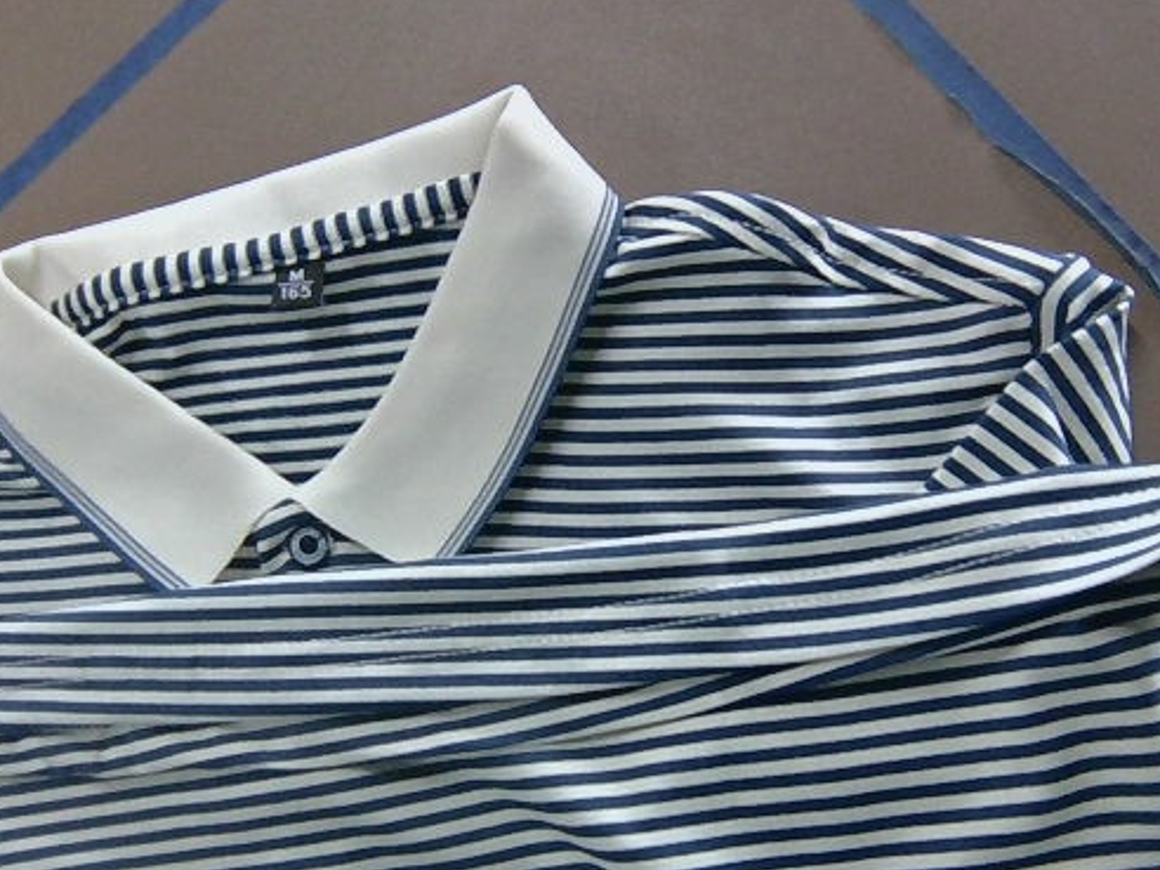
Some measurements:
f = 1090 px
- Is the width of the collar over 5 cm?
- Yep.
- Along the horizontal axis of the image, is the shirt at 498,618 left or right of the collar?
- Right.
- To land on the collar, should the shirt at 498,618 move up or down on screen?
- Up.
